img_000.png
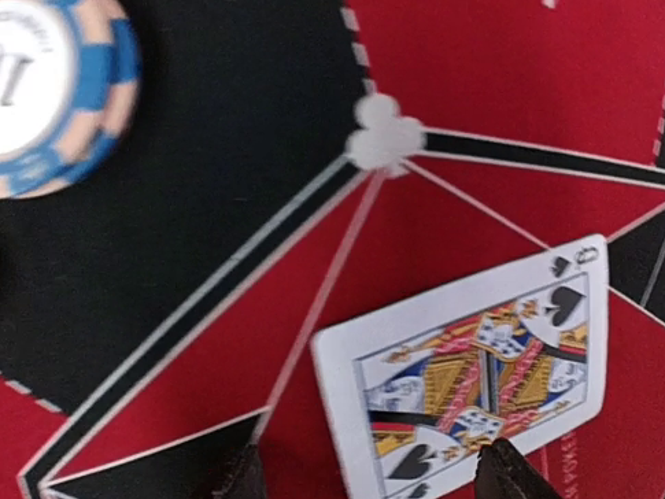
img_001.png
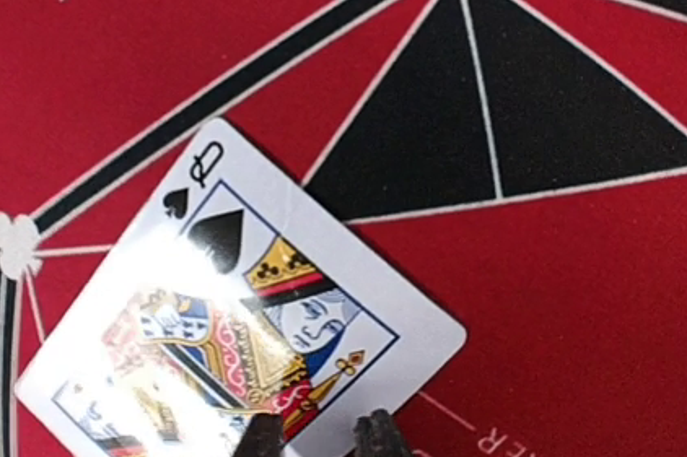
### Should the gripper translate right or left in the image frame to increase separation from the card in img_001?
Right.

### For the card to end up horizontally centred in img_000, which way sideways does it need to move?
Left.

